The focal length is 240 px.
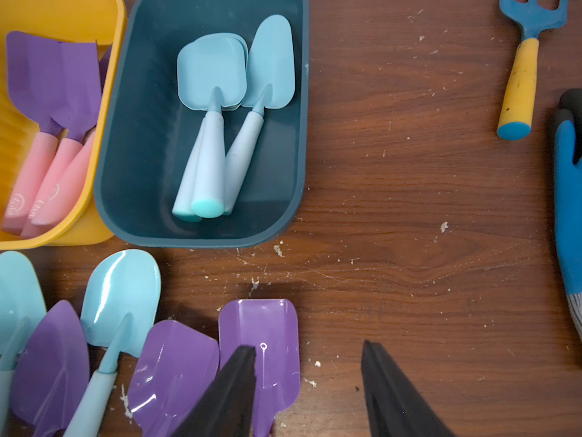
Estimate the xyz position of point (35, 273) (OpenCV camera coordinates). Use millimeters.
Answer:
(-241, 48, 238)

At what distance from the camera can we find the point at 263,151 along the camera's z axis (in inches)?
10.45

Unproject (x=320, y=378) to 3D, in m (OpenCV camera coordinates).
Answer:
(0.026, 0.131, 0.215)

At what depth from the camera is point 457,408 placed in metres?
0.20

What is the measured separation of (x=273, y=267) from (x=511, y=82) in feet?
0.99

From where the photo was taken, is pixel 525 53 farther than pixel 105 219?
Yes

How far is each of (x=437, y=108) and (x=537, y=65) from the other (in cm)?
12.5

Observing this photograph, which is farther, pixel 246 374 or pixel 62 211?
pixel 62 211

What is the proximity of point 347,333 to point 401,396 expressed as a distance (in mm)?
171

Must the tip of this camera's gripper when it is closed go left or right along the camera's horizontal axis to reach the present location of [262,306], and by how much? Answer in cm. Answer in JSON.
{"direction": "left", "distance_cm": 3.3}

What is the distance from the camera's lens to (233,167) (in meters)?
0.24

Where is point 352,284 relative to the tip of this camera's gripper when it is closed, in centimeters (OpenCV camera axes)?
(5.1, 0.7, 13.8)

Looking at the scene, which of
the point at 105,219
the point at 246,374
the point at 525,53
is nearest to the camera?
the point at 246,374

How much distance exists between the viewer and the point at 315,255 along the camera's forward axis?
9.49 inches

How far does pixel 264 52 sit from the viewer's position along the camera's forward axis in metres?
0.27

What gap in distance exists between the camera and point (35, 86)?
27.6 cm

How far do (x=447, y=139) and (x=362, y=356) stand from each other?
9.94 inches

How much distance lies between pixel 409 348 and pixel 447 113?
23.0 centimetres

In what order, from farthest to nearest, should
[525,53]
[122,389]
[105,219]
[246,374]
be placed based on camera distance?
[525,53] > [122,389] > [105,219] > [246,374]

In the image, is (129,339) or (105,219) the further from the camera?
(129,339)

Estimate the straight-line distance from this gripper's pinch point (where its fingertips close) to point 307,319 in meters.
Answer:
0.14

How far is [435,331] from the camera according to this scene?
21.6 centimetres

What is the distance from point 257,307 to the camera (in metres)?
0.21

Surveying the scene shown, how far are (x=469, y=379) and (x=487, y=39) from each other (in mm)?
341

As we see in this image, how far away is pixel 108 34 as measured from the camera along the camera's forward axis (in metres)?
0.28

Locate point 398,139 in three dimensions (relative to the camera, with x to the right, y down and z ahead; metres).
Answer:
(0.117, -0.079, 0.262)

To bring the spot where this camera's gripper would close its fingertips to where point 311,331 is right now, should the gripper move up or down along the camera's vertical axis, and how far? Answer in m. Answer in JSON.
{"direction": "down", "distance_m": 0.046}
